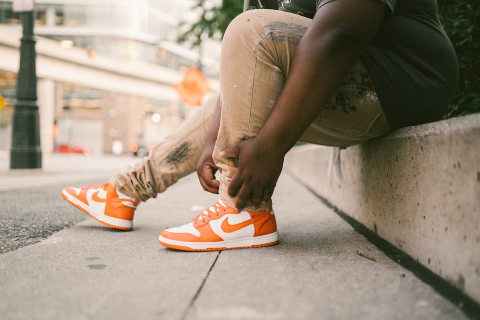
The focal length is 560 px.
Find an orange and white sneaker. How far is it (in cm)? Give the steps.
Location: (223, 231)
Endpoints: (159, 236), (275, 225)
Apparent size = √((275 - 159)² + (236 - 225)²) = 117 px
Real size ≈ 30.4 cm
Depth = focal length × real size / apparent size = 560 × 30.4 / 117 = 145.5 cm
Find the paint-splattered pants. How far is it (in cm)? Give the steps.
Location: (254, 103)
Endpoints: (110, 180), (360, 63)
Apparent size = √((360 - 110)² + (180 - 63)²) = 276 px
Real size ≈ 69.7 cm
Depth = focal length × real size / apparent size = 560 × 69.7 / 276 = 141.4 cm
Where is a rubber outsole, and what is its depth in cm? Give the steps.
Location: (222, 244)
Endpoints: (160, 243), (277, 241)
Apparent size = √((277 - 160)² + (243 - 241)²) = 117 px
Real size ≈ 30.6 cm
Depth = focal length × real size / apparent size = 560 × 30.6 / 117 = 146.5 cm
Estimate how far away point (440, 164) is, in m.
1.211
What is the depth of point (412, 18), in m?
1.400
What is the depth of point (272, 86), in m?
1.387
